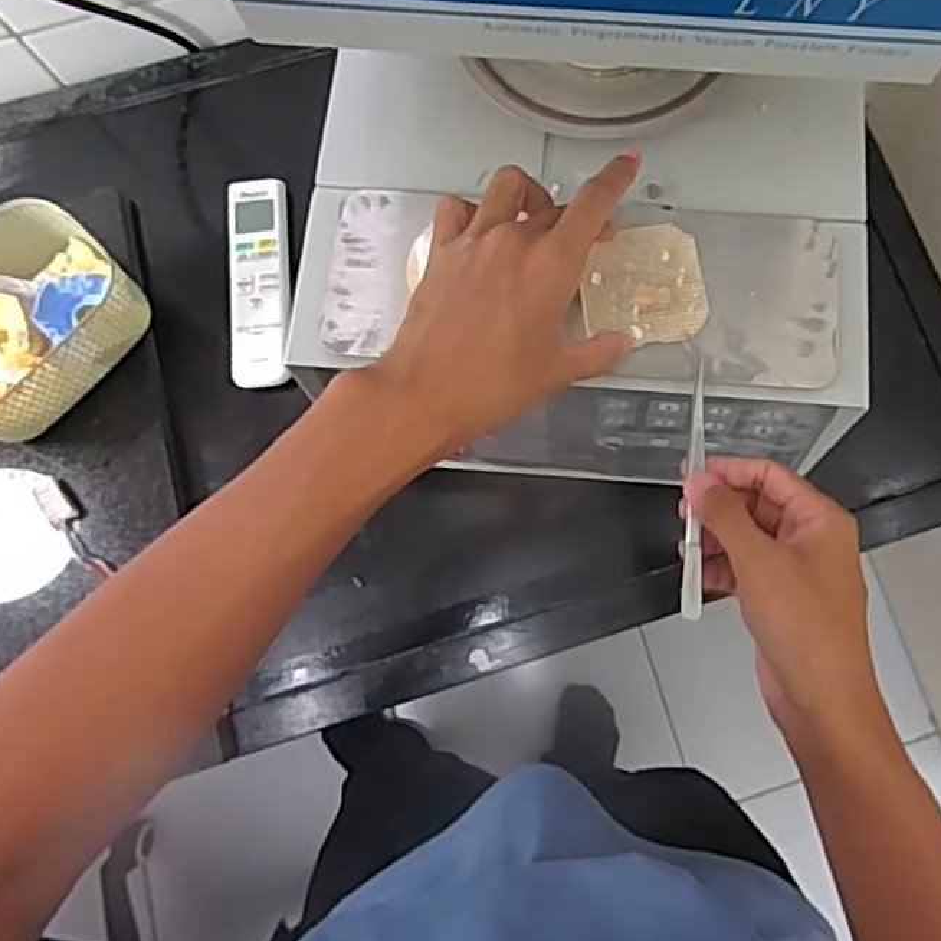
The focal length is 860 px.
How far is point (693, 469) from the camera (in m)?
0.434
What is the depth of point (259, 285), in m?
0.708
